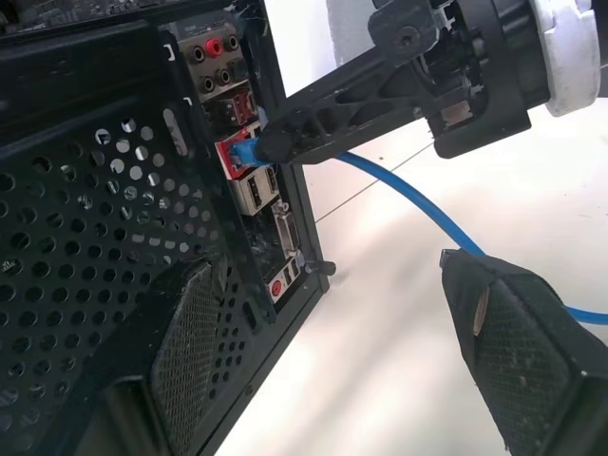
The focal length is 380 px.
<question>From the camera, how far is the surface at [535, 332]? Tell me briefly.</question>
<answer>6.2cm, roughly.</answer>
<question>how far away is the surface at [516, 123] from the camera in this shot
Tell me briefly.</question>
<answer>Estimated at 11.3cm.</answer>
<question>Who's farther from the camera here, the surface at [423, 69] or the surface at [322, 422]? Answer in a sentence.</question>
<answer>The surface at [322, 422] is the farther one.</answer>
<question>distance camera the surface at [180, 292]
Tell me briefly.</question>
<answer>About 7.4cm from the camera.</answer>
